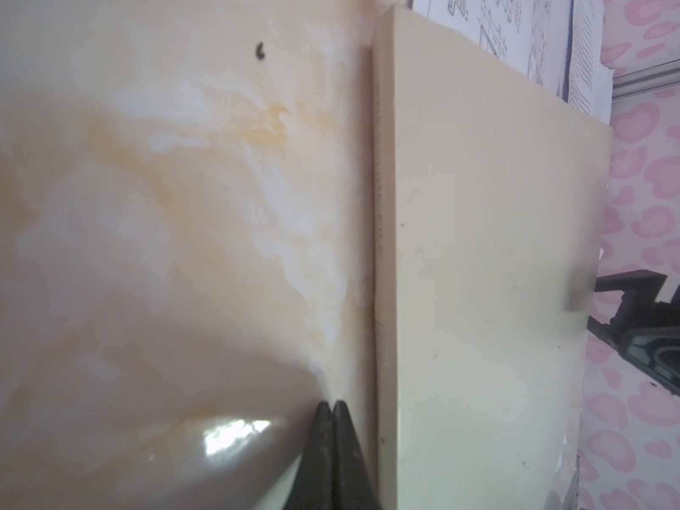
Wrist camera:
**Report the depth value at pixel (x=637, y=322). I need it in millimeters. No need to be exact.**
Looks like 231 millimeters.

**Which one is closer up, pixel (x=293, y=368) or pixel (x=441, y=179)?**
Pixel (x=293, y=368) is the nearer one.

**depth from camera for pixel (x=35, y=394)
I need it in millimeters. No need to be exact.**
Around 48 millimeters.

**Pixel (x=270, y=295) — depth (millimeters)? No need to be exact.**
75 millimeters.

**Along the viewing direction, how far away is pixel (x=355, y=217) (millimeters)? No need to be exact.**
Approximately 96 millimeters.

